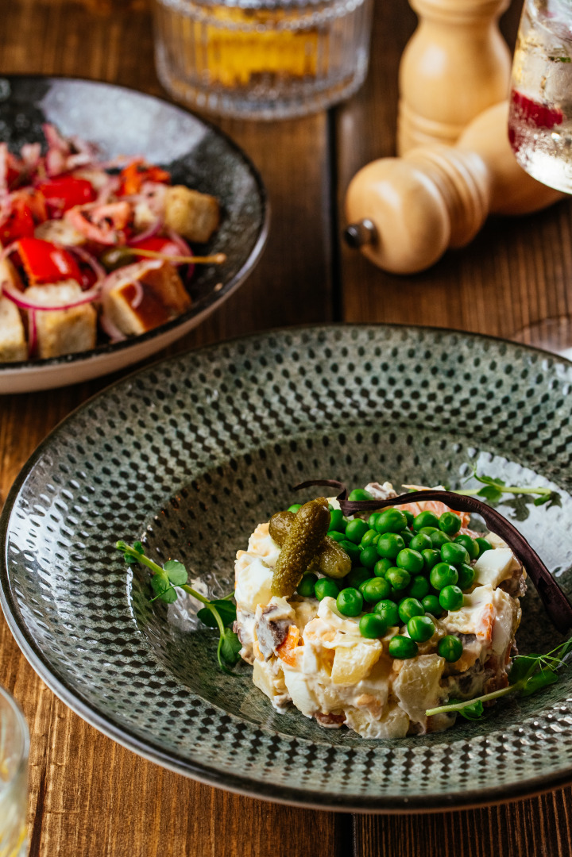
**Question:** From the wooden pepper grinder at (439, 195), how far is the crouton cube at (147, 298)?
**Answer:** Estimated: 149 mm.

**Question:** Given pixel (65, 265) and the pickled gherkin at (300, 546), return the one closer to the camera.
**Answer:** The pickled gherkin at (300, 546), I think.

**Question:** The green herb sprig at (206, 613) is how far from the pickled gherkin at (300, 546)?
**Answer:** Roughly 62 mm.

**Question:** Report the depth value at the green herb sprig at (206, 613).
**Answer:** The camera is 482 mm from the green herb sprig at (206, 613).

